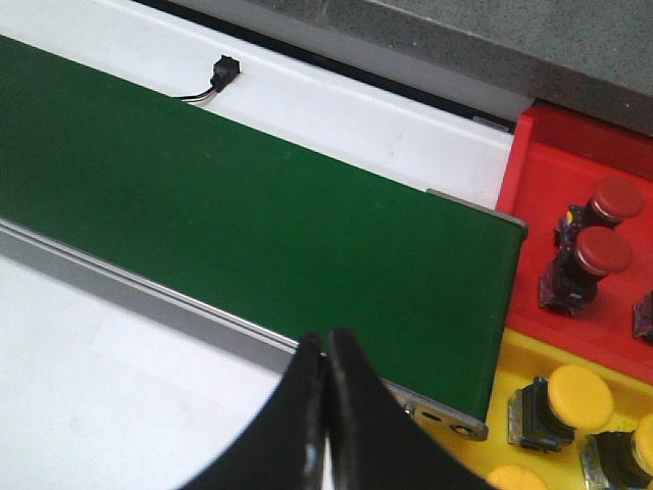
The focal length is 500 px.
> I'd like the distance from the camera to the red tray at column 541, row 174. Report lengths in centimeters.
~49 cm
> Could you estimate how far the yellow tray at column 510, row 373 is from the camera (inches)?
~15 in
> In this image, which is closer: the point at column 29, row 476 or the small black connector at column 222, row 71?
the point at column 29, row 476
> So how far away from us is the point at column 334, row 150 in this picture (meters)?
~0.48 m
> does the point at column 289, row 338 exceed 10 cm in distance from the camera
yes
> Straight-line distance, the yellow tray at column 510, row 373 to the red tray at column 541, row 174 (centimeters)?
~21 cm
